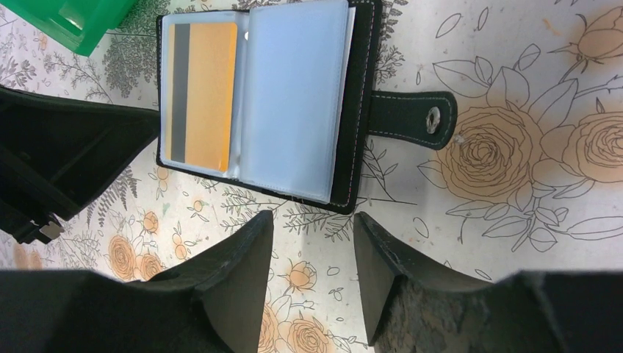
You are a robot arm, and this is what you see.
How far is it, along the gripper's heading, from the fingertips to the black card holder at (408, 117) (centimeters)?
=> 3.6 cm from the fingertips.
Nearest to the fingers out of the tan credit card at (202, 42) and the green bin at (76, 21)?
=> The nearer one: the tan credit card.
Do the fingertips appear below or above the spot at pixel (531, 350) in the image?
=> The fingertips appear above the spot at pixel (531, 350) in the image.
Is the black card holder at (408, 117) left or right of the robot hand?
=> From what I can see, right.
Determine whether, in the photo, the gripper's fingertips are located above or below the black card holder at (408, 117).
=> In the photo, the gripper's fingertips are below the black card holder at (408, 117).
